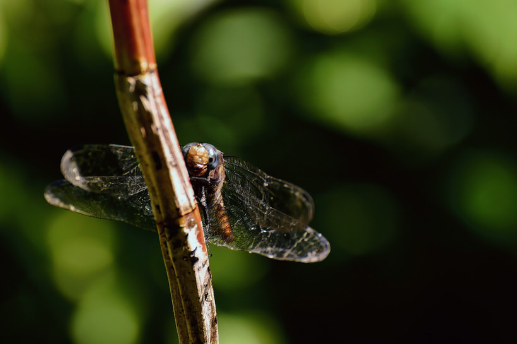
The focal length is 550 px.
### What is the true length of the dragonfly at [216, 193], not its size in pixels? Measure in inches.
That's around 2.3 inches.

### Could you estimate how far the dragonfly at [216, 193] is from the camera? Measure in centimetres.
It's about 11.3 centimetres away.

